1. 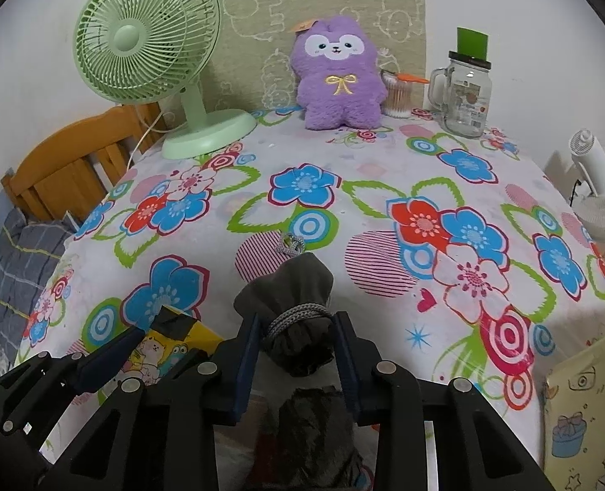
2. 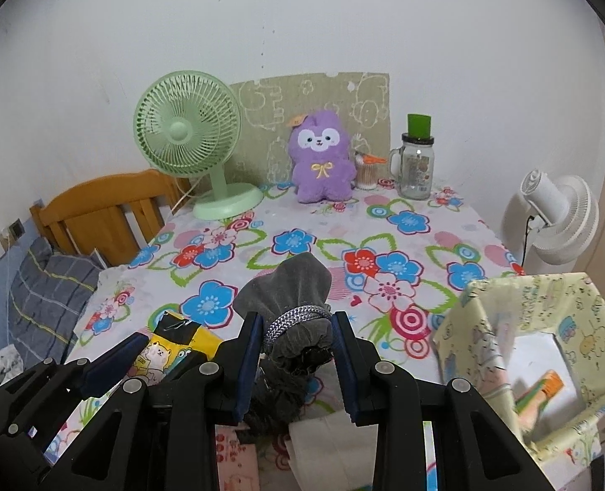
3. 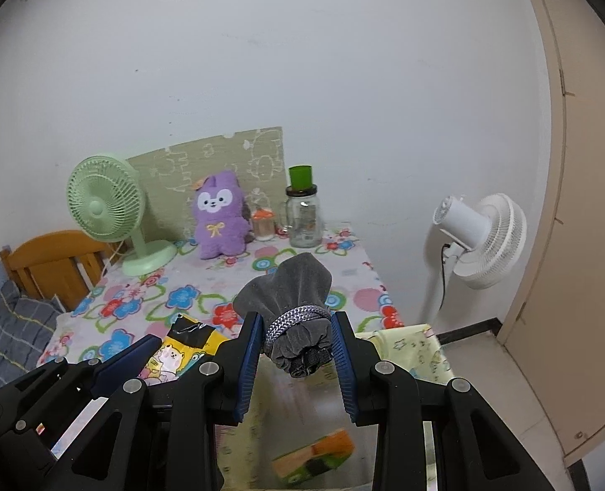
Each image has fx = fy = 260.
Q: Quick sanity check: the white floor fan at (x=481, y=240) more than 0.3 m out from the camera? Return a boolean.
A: True
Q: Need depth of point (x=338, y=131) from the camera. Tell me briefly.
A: 0.630 m, roughly.
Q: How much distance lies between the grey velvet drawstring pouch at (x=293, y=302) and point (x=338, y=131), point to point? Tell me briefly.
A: Estimated: 0.616 m.
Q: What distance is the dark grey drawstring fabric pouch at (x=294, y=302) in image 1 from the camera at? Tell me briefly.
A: 0.119 m from the camera.
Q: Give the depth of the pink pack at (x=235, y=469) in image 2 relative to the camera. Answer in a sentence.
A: That's 0.144 m.
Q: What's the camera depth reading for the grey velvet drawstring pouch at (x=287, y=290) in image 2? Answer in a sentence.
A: The grey velvet drawstring pouch at (x=287, y=290) in image 2 sits about 0.125 m away.
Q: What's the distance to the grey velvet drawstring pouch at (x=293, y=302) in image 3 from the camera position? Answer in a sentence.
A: It's roughly 0.119 m from the lens.
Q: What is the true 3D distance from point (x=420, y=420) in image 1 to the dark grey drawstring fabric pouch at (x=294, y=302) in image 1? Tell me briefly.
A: Roughly 0.079 m.
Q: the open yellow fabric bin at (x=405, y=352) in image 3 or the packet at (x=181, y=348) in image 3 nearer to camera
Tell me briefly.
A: Should be the packet.
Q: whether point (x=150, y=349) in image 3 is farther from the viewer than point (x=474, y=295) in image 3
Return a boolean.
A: False
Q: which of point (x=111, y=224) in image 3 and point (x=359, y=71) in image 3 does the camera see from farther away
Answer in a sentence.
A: The farther one is point (x=359, y=71) in image 3.
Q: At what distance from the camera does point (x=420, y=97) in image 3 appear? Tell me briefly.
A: Looks like 0.587 m.
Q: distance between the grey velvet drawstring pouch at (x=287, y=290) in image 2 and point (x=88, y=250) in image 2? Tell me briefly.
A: Best guess: 1.122 m.
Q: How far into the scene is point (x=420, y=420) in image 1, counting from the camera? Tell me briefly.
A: Looks like 0.051 m.
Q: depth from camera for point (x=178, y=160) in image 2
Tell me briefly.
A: Roughly 0.423 m.
